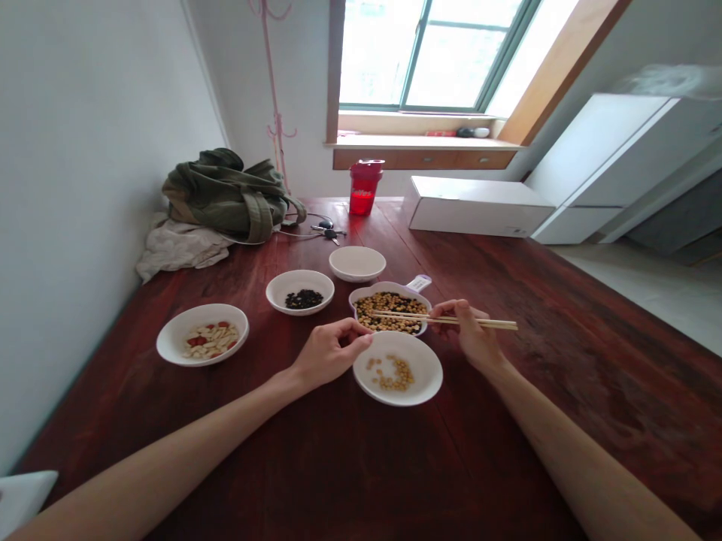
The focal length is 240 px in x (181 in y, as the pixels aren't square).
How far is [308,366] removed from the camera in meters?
0.302

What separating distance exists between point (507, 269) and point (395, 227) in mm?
322

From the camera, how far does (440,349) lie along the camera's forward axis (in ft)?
1.305

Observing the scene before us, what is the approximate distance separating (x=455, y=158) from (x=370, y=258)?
1.991 meters

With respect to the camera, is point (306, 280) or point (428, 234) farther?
point (428, 234)

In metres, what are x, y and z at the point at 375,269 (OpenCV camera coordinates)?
(0.027, -0.003, 0.488)

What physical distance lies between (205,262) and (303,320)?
11.56 inches

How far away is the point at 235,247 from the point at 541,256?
800mm

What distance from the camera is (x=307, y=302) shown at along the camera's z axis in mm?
443

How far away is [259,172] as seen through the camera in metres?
0.632

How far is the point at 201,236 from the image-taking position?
48.8 cm

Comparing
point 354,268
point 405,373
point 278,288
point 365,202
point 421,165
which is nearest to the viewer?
point 405,373

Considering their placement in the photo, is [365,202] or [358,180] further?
[365,202]

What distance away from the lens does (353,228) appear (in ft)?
2.345

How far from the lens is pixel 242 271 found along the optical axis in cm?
50.3

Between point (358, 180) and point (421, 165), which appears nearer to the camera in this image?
point (358, 180)

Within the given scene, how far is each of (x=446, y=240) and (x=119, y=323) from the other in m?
0.777

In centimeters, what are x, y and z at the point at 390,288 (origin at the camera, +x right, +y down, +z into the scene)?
(5.6, 4.5, 47.4)

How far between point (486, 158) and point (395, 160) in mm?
750

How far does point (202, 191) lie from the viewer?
522mm

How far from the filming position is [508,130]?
6.722 feet

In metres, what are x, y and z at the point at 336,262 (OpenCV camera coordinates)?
(-0.052, -0.021, 0.483)

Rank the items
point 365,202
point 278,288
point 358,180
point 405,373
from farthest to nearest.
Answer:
point 365,202 → point 358,180 → point 278,288 → point 405,373
